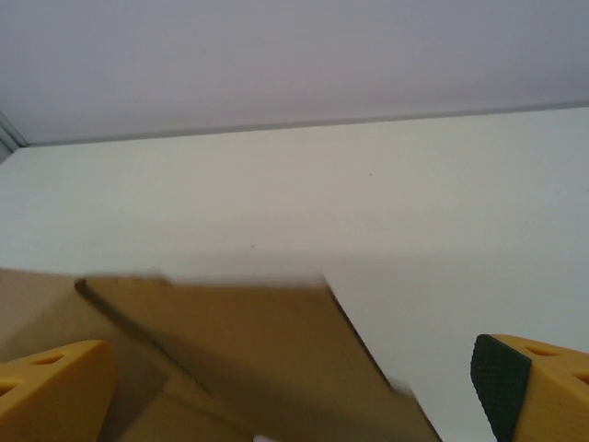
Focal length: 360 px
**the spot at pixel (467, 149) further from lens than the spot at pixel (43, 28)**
no

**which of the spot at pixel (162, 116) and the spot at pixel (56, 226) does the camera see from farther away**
the spot at pixel (162, 116)

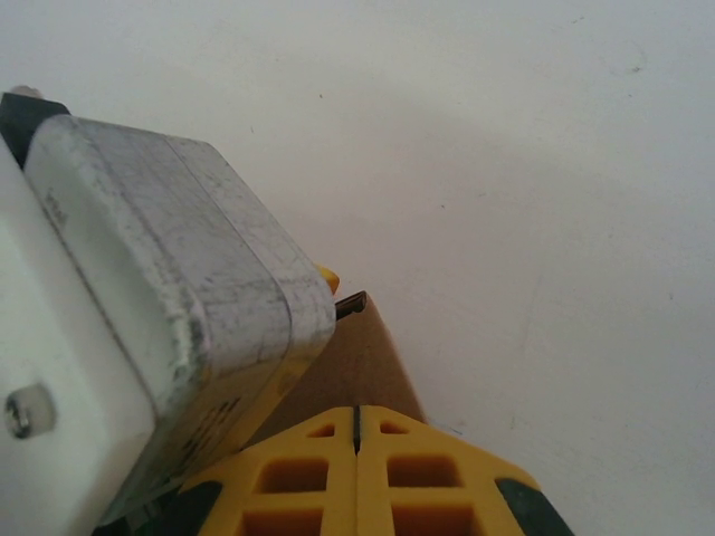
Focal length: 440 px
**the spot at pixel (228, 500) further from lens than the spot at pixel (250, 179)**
no

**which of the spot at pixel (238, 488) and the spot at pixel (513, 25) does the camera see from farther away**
the spot at pixel (513, 25)

